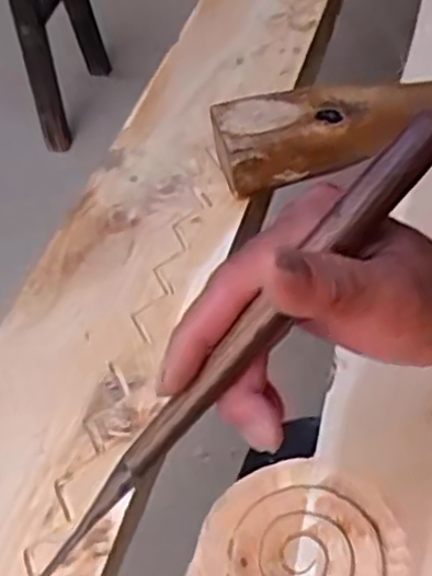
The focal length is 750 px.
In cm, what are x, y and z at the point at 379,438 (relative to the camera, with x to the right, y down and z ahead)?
(9.5, 8.9, 42.6)

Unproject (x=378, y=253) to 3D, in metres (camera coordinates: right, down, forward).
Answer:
(0.062, -0.012, 0.284)

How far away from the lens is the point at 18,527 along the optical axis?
41.1 centimetres

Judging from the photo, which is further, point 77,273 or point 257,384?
point 77,273

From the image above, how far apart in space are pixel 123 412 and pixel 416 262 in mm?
233

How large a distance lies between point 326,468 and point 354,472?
0.053 ft

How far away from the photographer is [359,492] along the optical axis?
0.409 metres

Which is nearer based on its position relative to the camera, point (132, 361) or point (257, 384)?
point (257, 384)

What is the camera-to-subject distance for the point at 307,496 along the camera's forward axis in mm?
411

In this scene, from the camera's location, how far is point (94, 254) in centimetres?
54.4

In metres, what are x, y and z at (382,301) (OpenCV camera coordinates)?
(0.059, 0.006, 0.267)

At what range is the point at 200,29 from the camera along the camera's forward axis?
0.756 m

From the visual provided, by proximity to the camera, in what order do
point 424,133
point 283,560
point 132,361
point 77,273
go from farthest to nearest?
1. point 77,273
2. point 132,361
3. point 283,560
4. point 424,133

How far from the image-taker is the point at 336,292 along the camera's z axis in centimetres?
25.6

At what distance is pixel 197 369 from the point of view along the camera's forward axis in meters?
0.278

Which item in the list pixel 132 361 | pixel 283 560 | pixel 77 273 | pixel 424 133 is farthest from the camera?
pixel 77 273

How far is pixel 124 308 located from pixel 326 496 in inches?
7.47

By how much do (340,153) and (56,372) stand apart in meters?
0.259

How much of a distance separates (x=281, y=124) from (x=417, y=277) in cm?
30.0

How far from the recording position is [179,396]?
0.279 m

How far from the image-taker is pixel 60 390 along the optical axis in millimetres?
468

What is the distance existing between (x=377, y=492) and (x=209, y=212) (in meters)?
0.250
